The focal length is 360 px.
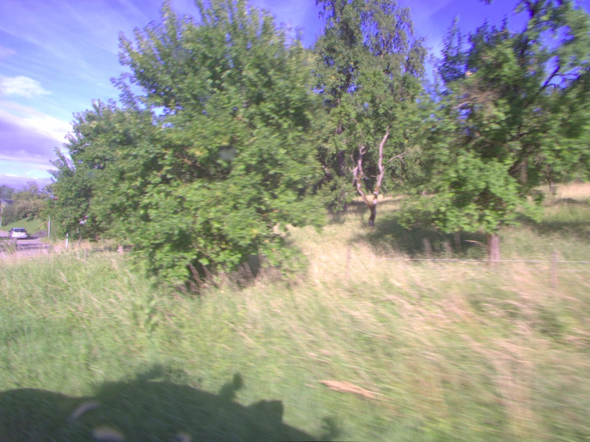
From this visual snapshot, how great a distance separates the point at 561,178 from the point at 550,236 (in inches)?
151

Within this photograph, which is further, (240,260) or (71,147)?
(71,147)

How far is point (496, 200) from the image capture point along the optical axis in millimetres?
9482

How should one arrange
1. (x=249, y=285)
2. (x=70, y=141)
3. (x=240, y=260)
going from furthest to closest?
1. (x=70, y=141)
2. (x=249, y=285)
3. (x=240, y=260)

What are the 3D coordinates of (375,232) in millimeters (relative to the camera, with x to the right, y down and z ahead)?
(3987, 529, 17675)

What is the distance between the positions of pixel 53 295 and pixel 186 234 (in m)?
3.27

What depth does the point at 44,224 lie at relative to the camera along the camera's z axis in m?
59.4

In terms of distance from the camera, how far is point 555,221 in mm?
16511

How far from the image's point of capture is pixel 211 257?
8.42 meters

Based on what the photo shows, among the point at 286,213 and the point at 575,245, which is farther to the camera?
the point at 575,245

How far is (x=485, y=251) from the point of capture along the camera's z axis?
1185 centimetres

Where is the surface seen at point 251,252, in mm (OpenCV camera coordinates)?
(-826, 577, 7008)

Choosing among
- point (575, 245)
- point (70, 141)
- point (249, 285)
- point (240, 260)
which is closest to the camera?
point (240, 260)

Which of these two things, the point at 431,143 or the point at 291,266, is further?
the point at 431,143

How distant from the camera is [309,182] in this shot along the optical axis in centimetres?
895

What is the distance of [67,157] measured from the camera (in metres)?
18.1

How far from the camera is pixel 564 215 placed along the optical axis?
55.9ft

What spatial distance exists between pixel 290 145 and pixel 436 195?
184 inches

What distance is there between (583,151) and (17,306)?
38.4 ft

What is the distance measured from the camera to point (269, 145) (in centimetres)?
681

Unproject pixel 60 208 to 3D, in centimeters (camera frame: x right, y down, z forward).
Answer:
(-1101, -56, 1774)

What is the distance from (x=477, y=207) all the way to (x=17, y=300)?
34.3 feet

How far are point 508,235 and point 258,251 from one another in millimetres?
11057
